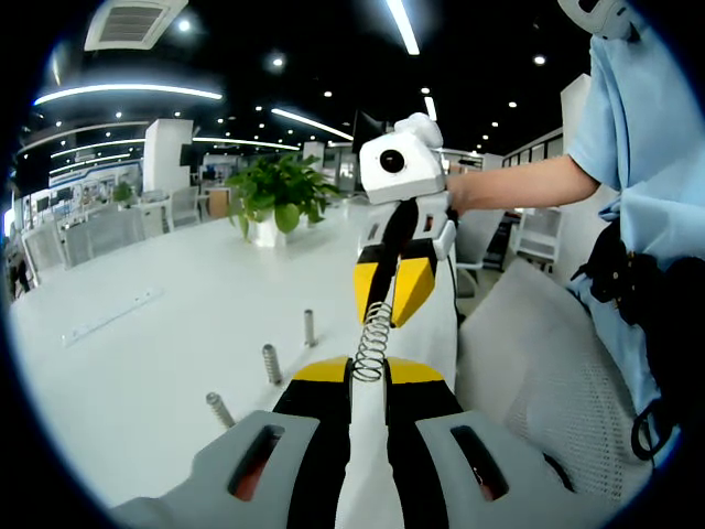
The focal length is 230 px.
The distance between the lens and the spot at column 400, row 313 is 13.7 centimeters.
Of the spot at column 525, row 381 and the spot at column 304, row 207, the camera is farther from the spot at column 304, row 207.
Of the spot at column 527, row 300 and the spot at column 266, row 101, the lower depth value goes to the spot at column 527, row 300.
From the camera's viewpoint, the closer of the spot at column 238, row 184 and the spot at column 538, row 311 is the spot at column 538, row 311.
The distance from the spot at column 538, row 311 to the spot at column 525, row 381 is 8.9 centimeters.
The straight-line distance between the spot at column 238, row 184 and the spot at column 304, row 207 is 25.0 centimeters.
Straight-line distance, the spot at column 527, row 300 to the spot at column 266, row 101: 541.8 centimeters.
